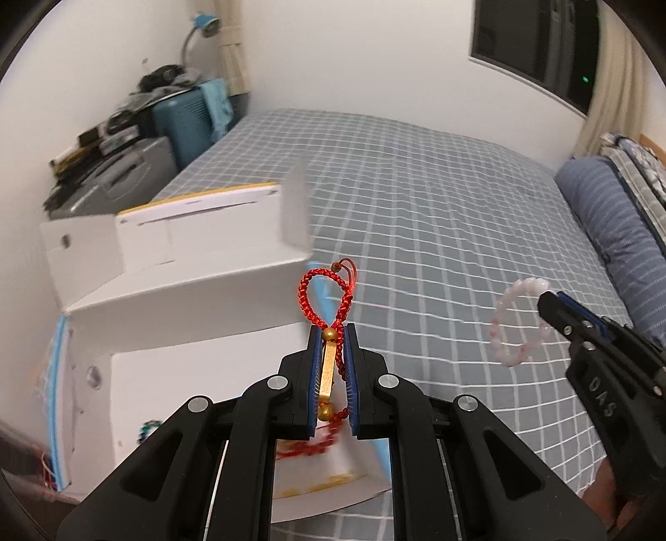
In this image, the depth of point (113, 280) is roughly 34.3 cm.
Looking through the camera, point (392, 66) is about 77.2 cm away.
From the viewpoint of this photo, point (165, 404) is 24.4 cm away.
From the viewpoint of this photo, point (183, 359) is 28.8 cm away.
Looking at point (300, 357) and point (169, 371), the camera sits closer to point (300, 357).
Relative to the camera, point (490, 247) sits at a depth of 49.9 cm.
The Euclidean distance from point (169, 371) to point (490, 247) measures 64.9 cm.
